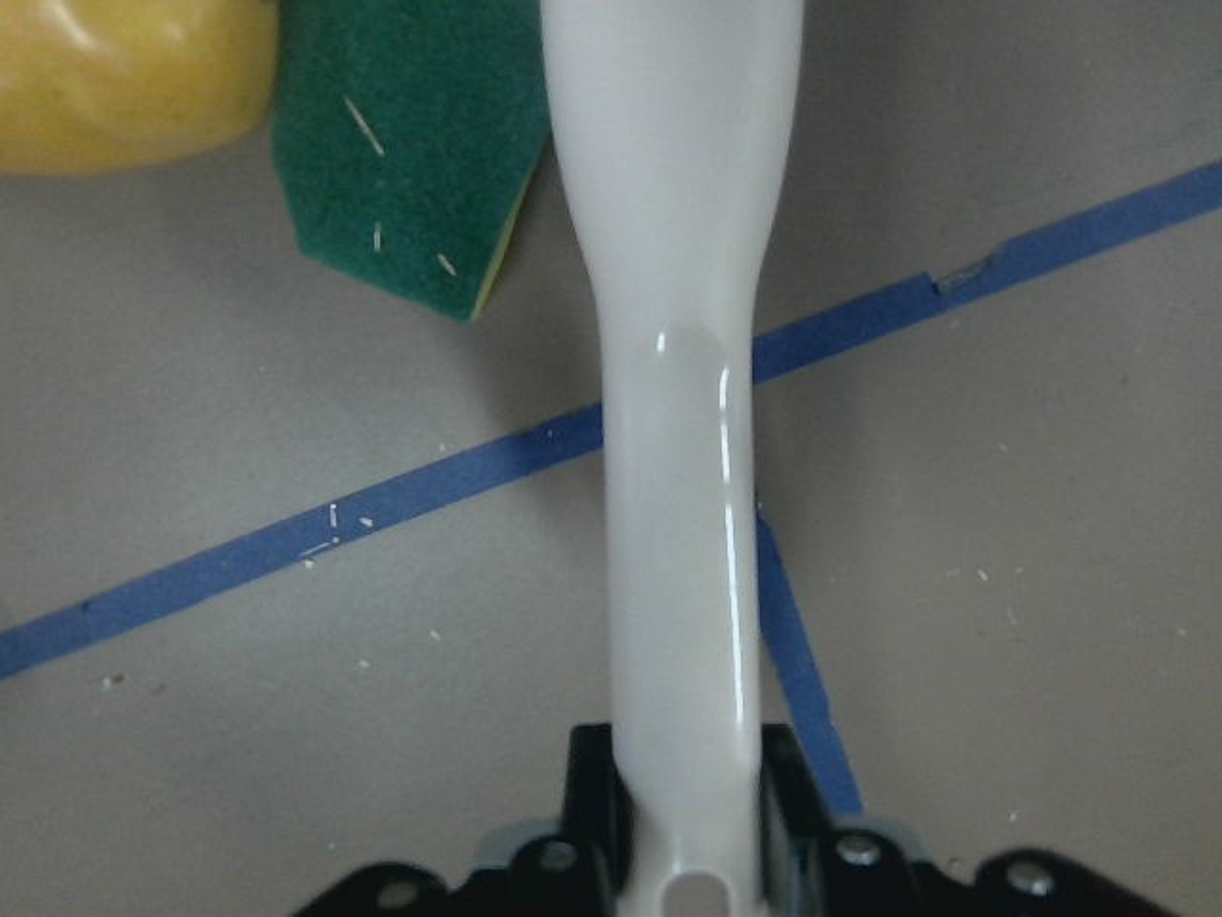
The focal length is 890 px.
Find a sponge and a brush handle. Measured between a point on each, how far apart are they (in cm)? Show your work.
Sponge: at (409, 125), depth ≈ 17.0 cm
Brush handle: at (669, 90), depth ≈ 13.1 cm
Gap in the image plane ≈ 4.8 cm
Depth gap = 17.0 - 13.1 = 3.9 cm
Straight-line distance = √(gap in the image plane² + depth gap²) = √(4.8² + 3.9²) = 6.2 cm
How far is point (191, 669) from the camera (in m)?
0.20
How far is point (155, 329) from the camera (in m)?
0.18
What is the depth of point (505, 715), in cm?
20.7
